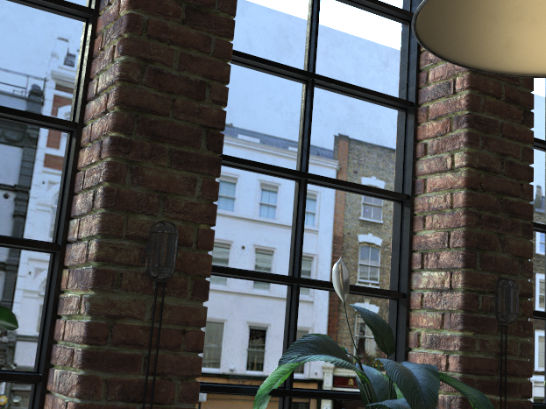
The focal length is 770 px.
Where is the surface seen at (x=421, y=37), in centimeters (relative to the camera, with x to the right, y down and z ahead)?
(27, -31, 142)

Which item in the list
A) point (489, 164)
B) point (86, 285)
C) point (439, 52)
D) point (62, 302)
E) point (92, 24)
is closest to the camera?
point (439, 52)

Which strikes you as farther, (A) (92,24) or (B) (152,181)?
(A) (92,24)

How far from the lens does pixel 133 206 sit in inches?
75.1

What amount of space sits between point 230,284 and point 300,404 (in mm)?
445

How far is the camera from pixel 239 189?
2.42m

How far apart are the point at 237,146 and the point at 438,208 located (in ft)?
2.37

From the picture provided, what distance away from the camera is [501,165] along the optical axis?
2.65m

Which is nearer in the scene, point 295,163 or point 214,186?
point 214,186

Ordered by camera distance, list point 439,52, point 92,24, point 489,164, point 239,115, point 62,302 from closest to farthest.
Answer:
1. point 439,52
2. point 62,302
3. point 92,24
4. point 239,115
5. point 489,164

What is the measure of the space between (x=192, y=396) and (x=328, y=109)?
113 cm

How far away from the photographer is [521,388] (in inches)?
101

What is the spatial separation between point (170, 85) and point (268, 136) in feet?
1.87

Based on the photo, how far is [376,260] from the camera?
268cm

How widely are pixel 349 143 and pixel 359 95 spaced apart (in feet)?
0.60

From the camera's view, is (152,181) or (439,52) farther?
(152,181)

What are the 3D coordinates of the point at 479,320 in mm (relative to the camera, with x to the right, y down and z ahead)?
(651, 366, 2500)

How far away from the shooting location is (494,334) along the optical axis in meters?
2.53

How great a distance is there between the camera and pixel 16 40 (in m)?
2.08

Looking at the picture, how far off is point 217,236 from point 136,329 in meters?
0.55

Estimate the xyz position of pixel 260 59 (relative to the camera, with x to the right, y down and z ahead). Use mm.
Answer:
(-41, -469, 2470)

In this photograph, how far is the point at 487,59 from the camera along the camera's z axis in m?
1.56

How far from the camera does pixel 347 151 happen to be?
2.66m
